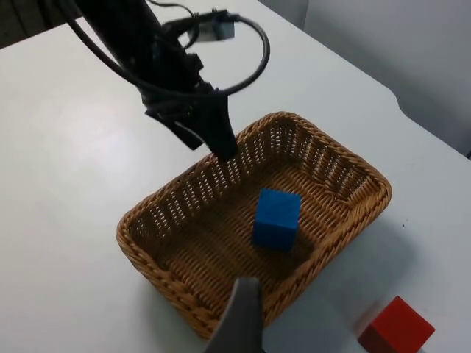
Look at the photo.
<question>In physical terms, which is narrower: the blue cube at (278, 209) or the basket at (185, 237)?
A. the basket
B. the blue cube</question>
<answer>B. the blue cube</answer>
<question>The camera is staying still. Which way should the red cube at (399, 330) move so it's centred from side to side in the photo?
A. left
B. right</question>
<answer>A. left</answer>
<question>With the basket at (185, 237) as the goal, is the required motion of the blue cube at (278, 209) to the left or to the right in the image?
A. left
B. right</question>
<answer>A. left</answer>
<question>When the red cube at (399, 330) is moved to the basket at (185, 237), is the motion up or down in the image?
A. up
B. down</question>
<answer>A. up</answer>
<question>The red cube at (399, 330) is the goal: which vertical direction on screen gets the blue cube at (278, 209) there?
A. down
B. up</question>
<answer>A. down</answer>
